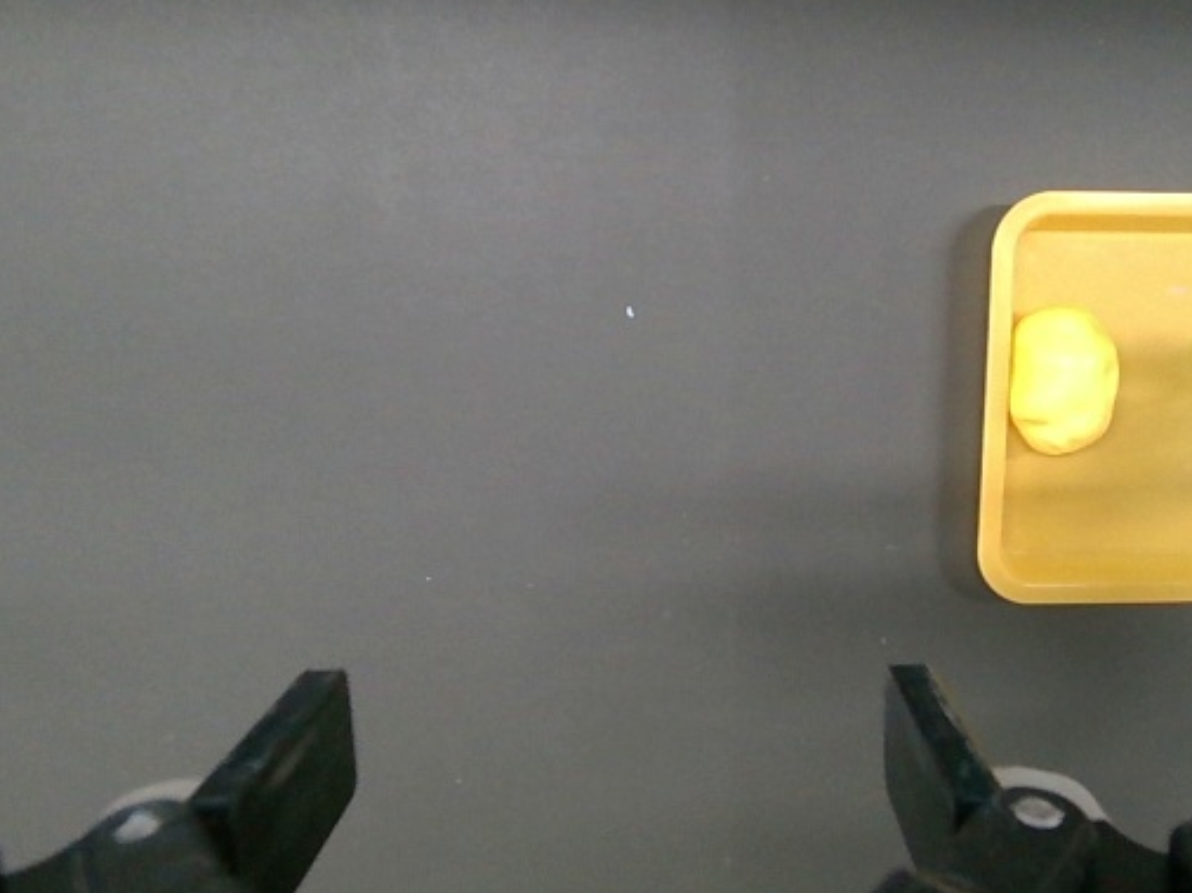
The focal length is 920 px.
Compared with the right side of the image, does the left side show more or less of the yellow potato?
Less.

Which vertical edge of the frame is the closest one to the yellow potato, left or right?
Right.

